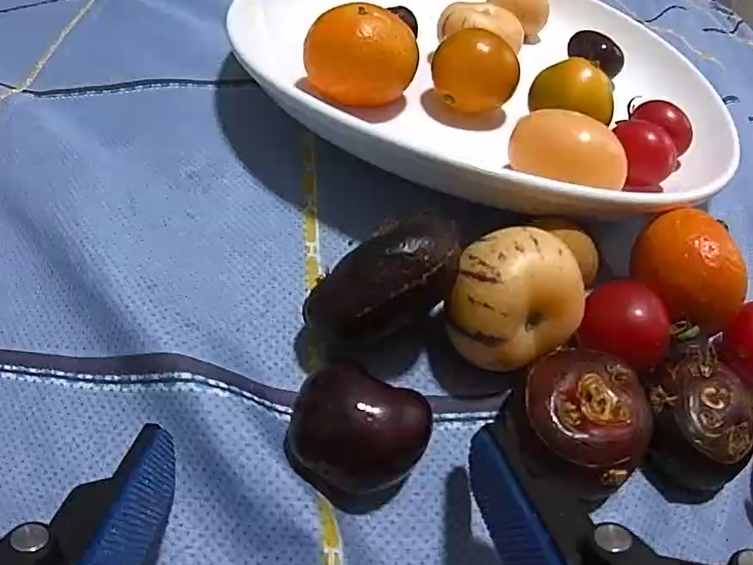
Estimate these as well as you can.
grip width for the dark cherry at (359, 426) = 3.0cm
